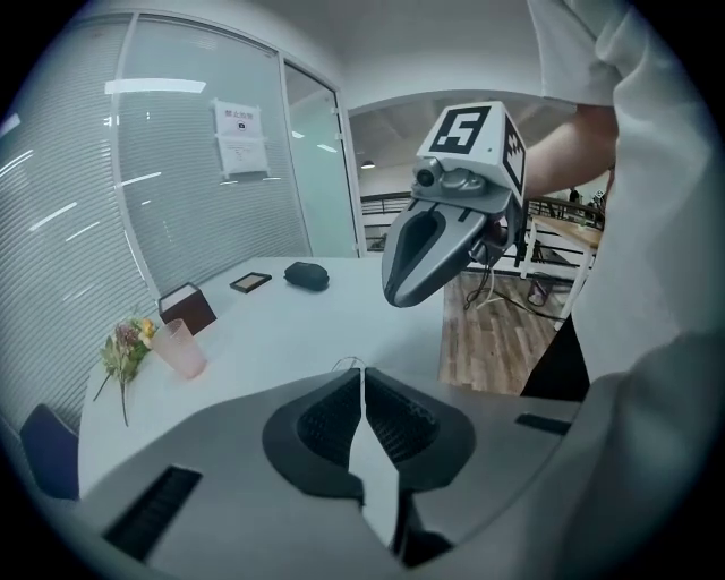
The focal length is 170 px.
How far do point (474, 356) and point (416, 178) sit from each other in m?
1.27

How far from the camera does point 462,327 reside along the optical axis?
125.0 centimetres

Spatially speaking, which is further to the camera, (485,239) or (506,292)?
(506,292)

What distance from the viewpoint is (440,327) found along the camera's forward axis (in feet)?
0.93

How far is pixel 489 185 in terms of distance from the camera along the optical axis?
0.354 ft

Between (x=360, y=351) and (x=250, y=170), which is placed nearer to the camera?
(x=360, y=351)

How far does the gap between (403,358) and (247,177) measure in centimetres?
122.6

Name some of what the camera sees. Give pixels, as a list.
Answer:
- glasses [349,365]

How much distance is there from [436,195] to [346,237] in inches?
83.70

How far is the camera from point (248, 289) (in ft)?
1.71

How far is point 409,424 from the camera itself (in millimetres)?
60

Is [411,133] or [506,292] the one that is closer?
[506,292]

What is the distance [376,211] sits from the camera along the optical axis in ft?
8.91

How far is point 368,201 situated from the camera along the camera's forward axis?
2.52 metres

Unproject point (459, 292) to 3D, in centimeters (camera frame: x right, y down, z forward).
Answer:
(104.4, 7.6, 166.6)

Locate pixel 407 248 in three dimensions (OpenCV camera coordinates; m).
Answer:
(0.046, -0.037, 0.163)

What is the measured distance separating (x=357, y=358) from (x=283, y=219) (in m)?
1.21

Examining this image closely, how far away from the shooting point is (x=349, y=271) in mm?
554
